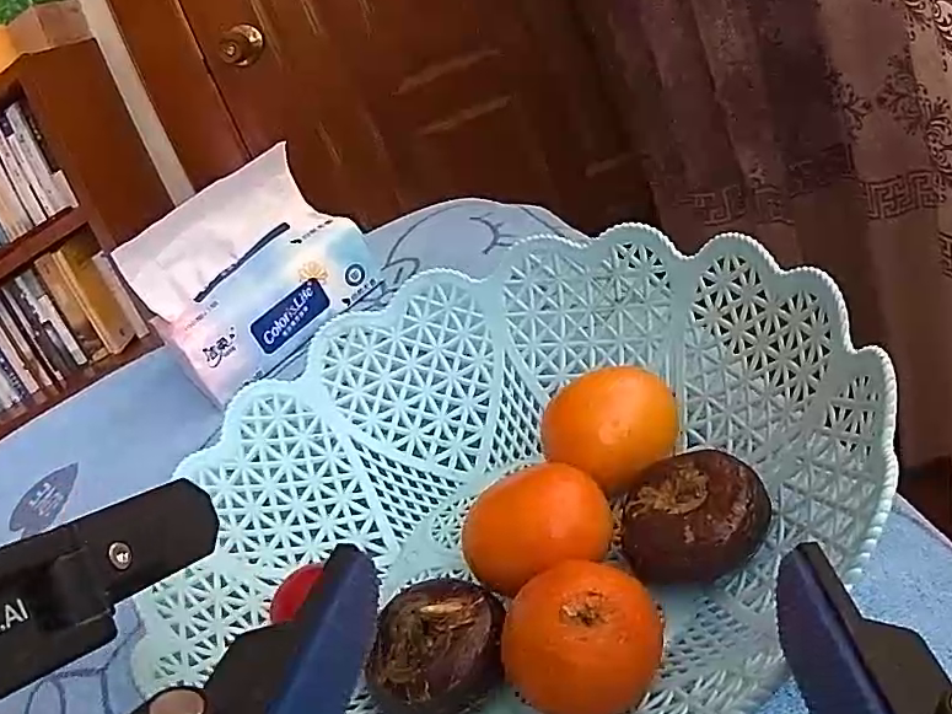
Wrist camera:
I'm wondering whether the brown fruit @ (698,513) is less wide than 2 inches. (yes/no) yes
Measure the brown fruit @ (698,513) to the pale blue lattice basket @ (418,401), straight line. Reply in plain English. From the brown fruit @ (698,513) to the pale blue lattice basket @ (418,401) it is 129 millimeters.
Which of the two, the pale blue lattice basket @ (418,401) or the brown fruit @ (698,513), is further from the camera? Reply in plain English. Of the two, the pale blue lattice basket @ (418,401) and the brown fruit @ (698,513), the farther is the pale blue lattice basket.
